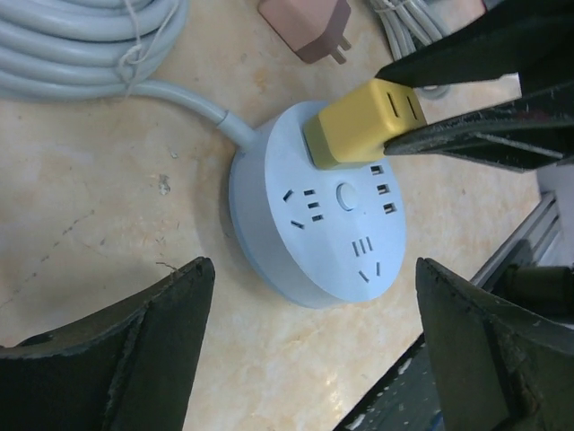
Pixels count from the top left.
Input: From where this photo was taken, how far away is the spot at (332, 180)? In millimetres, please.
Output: 195 millimeters
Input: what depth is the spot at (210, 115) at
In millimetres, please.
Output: 182 millimeters
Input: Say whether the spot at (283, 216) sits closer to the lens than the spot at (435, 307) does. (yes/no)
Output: No
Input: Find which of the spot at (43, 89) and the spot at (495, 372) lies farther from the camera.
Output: The spot at (43, 89)
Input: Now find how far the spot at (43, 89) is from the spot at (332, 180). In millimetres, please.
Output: 123 millimeters
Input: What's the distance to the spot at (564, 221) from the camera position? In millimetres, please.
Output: 647 millimeters
